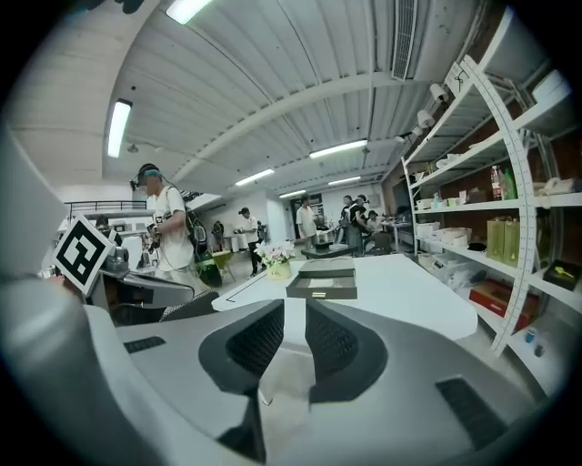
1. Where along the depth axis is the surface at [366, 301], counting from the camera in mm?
350 millimetres
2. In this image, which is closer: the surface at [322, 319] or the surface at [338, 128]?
the surface at [322, 319]
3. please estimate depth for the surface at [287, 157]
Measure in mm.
3409 millimetres
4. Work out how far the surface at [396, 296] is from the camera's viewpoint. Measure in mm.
333 millimetres
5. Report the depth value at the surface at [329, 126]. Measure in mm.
2292 millimetres
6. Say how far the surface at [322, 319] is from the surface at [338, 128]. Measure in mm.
3348 millimetres
